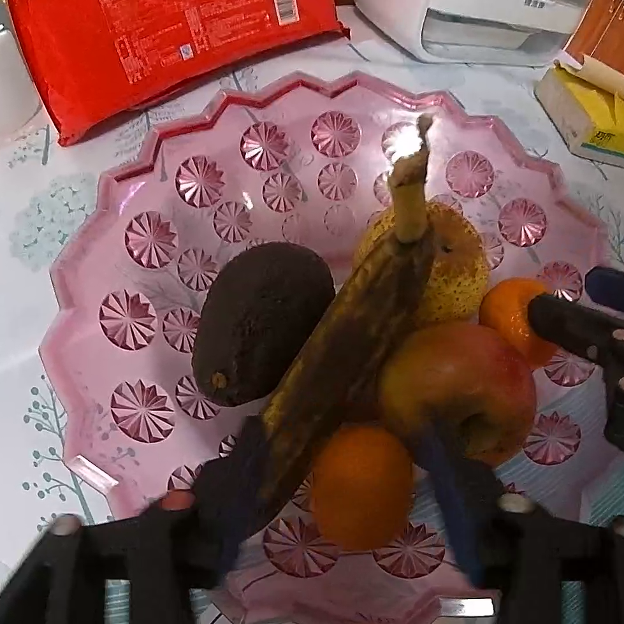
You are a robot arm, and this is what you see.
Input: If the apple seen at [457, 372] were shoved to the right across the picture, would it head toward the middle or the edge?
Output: the edge
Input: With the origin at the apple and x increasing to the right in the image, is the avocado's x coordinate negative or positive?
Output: negative
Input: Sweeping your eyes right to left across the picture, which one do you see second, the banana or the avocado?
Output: the avocado
